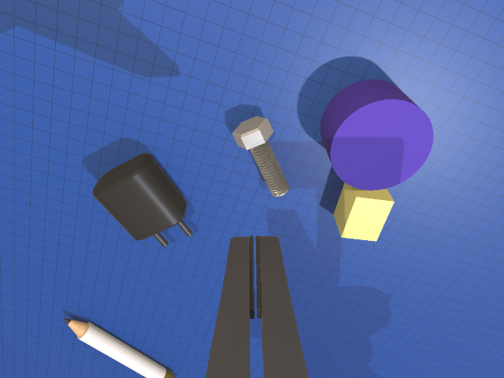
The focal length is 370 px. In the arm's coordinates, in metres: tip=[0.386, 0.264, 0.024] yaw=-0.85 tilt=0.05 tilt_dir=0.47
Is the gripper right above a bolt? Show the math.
Bolt: at (261, 151)
Going straight down, the gripper lands at: (251, 145)
Error right in the picture: about 0.006 m
Error up in the picture: about -0.004 m
Picture right, in the arm's axes = (cos(yaw), sin(yaw)) = (cos(-0.85), sin(-0.85)) = (0.660, -0.751)
Picture up, in the arm's axes = (-sin(yaw), cos(yaw)) = (0.751, 0.660)
Move = error right * picture right + error up * picture up = 0.006 * (0.660, -0.751) + (-0.004) * (0.751, 0.660) = (0.001, -0.007) m
New position = tip + move = (0.386, 0.264) + (0.001, -0.007) = (0.387, 0.257) m
Length of the move = sqrt(0.001^2 + (-0.007)^2) = 0.007 m
Lined up (within 0.02 m)? 0.007 < 0.02, so yes
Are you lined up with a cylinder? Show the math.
Cylinder: at (375, 135)
Going straight down, the gripper lands at: (251, 145)
Error right in the picture: about 0.062 m
Error up in the picture: about 0.012 m
Picture right, in the arm's axes = (cos(yaw), sin(yaw)) = (cos(-0.85), sin(-0.85)) = (0.660, -0.751)
Picture up, in the arm's axes = (-sin(yaw), cos(yaw)) = (0.751, 0.660)
Move = error right * picture right + error up * picture up = 0.062 * (0.660, -0.751) + 0.012 * (0.751, 0.660) = (0.050, -0.039) m
New position = tip + move = (0.386, 0.264) + (0.050, -0.039) = (0.436, 0.225) m
Length of the move = sqrt(0.050^2 + (-0.039)^2) = 0.063 m
Lined up (within 0.02 m)? 0.063 >= 0.02, so no
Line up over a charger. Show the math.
Charger: at (142, 198)
Going straight down, the gripper lands at: (251, 145)
Error right in the picture: about -0.063 m
Error up in the picture: about -0.026 m
Picture right, in the arm's axes = (cos(yaw), sin(yaw)) = (cos(-0.85), sin(-0.85)) = (0.660, -0.751)
Picture up, in the arm's axes = (-sin(yaw), cos(yaw)) = (0.751, 0.660)
Move = error right * picture right + error up * picture up = -0.063 * (0.660, -0.751) + (-0.026) * (0.751, 0.660) = (-0.061, 0.030) m
New position = tip + move = (0.386, 0.264) + (-0.061, 0.030) = (0.325, 0.294) m
Length of the move = sqrt((-0.061)^2 + 0.030^2) = 0.068 m
Lined up already (within 0.02 m)? 0.068 >= 0.02, so no
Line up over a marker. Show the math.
Marker: at (117, 350)
Going straight down, the gripper lands at: (251, 145)
Error right in the picture: about -0.117 m
Error up in the picture: about -0.190 m
Picture right, in the arm's axes = (cos(yaw), sin(yaw)) = (cos(-0.85), sin(-0.85)) = (0.660, -0.751)
Picture up, in the arm's axes = (-sin(yaw), cos(yaw)) = (0.751, 0.660)
Move = error right * picture right + error up * picture up = -0.117 * (0.660, -0.751) + (-0.190) * (0.751, 0.660) = (-0.220, -0.038) m
New position = tip + move = (0.386, 0.264) + (-0.220, -0.038) = (0.166, 0.226) m
Length of the move = sqrt((-0.220)^2 + (-0.038)^2) = 0.223 m
Lined up already (within 0.02 m)? 0.223 >= 0.02, so no
